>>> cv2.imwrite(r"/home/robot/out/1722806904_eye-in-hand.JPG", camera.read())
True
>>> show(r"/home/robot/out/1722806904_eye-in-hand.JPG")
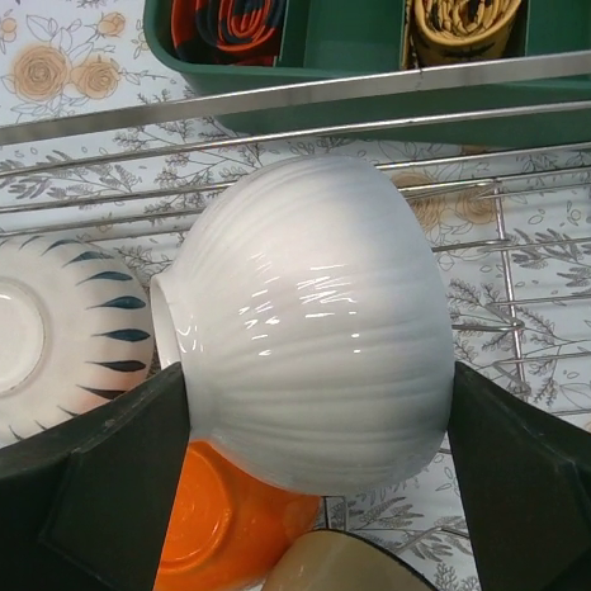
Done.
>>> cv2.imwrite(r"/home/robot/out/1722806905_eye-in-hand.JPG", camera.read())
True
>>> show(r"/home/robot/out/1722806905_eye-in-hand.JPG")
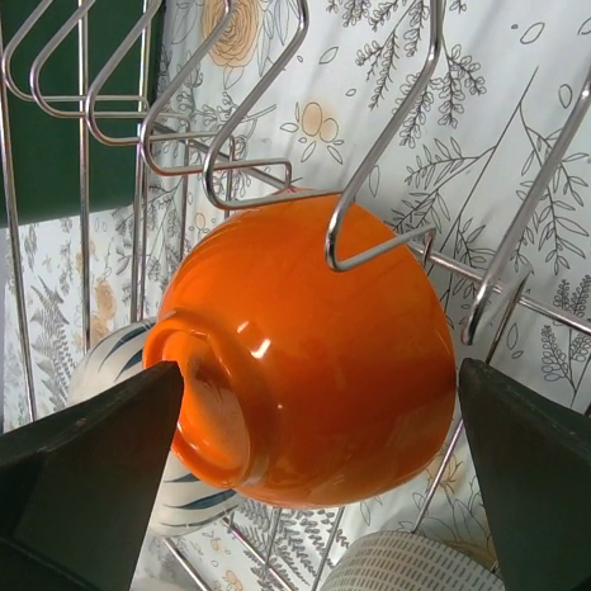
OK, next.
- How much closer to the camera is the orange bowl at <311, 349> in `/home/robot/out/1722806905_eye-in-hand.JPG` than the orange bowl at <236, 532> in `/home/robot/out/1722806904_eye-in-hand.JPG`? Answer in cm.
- 8.2 centimeters
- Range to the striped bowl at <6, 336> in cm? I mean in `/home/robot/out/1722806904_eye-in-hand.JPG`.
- 22.5 centimeters
